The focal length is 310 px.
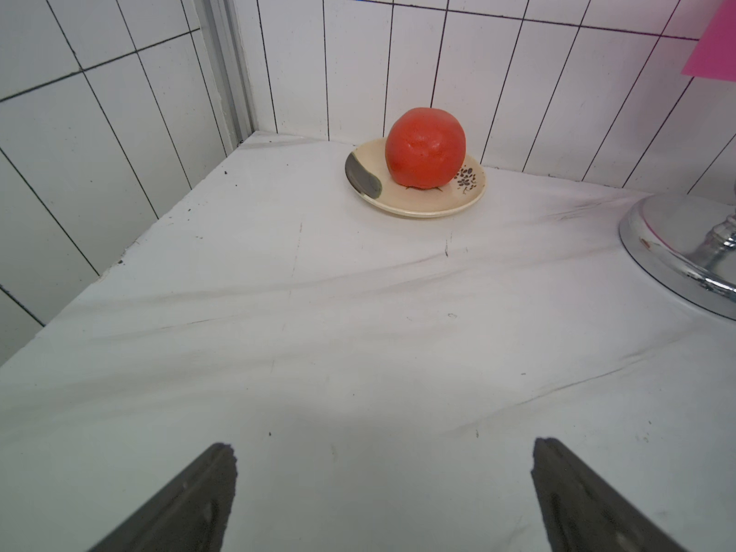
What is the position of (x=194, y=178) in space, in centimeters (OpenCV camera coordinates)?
(-21.3, -11.2, 37.7)

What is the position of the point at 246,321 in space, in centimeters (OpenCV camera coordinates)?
(-8.6, 3.0, 21.7)

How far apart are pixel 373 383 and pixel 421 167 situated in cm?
20.8

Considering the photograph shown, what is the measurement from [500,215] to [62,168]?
38.9cm

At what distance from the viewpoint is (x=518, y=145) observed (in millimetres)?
399

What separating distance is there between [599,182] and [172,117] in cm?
52.2

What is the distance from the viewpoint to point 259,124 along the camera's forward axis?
0.444m

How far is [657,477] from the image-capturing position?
0.170 metres

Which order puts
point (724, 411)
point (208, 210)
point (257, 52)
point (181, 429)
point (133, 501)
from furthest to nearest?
point (257, 52) > point (208, 210) > point (724, 411) > point (181, 429) > point (133, 501)

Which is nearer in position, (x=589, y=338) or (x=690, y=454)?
(x=690, y=454)

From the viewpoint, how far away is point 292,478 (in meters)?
0.158

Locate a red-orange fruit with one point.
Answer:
(425, 145)

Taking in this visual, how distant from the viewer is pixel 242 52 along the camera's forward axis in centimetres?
38.4

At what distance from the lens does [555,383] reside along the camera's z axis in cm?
20.4

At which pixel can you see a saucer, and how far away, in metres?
(418, 202), 0.324 metres

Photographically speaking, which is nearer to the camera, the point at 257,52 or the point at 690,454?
the point at 690,454

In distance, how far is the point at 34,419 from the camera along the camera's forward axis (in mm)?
167

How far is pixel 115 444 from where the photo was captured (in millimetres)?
162

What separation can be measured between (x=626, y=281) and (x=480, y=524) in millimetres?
240
